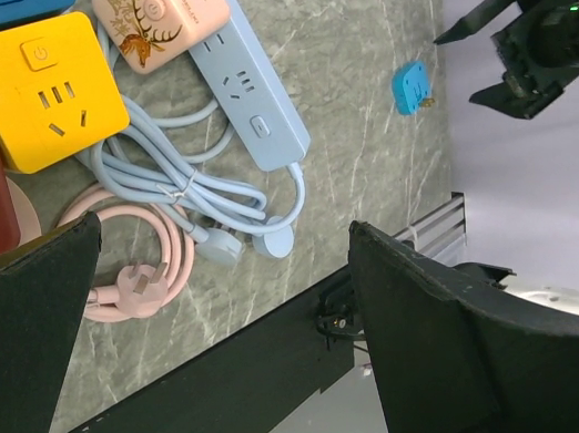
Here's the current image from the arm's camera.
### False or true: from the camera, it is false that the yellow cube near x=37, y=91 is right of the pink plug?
True

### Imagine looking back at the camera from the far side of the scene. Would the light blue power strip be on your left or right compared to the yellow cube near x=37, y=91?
Left

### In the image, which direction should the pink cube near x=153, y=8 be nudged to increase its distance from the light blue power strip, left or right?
Left

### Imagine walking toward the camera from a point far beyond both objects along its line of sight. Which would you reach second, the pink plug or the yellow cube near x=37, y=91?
The yellow cube

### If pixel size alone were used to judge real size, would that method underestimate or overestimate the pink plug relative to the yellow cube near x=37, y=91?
Underestimate

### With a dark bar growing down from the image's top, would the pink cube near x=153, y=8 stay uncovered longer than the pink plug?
No

